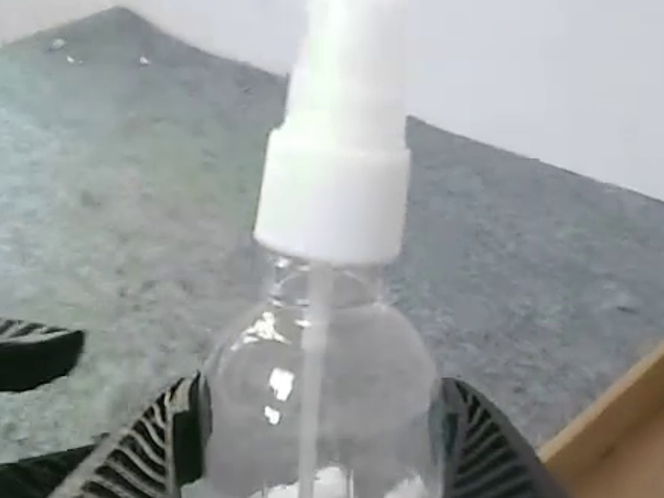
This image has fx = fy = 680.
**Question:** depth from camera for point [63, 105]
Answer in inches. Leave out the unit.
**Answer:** 25.2

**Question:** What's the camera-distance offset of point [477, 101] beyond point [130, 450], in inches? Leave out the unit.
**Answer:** 20.3

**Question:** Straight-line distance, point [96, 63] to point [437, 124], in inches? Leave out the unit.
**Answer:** 13.6

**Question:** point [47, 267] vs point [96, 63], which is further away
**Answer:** point [96, 63]

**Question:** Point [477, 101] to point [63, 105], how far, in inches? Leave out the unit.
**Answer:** 14.9

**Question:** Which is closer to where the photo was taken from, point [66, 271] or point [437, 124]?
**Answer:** point [66, 271]

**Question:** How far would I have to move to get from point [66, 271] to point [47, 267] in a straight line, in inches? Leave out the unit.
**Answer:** 0.6

